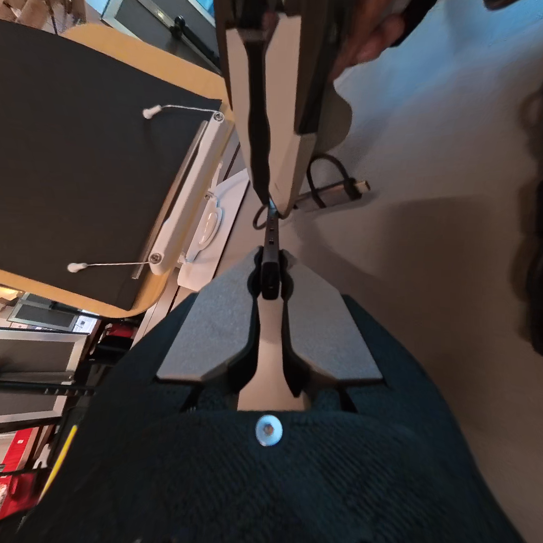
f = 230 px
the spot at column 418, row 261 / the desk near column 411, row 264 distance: 0.4 centimeters.
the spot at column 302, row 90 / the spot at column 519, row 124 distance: 12.0 centimeters.
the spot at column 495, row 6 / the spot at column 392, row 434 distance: 25.9 centimeters.
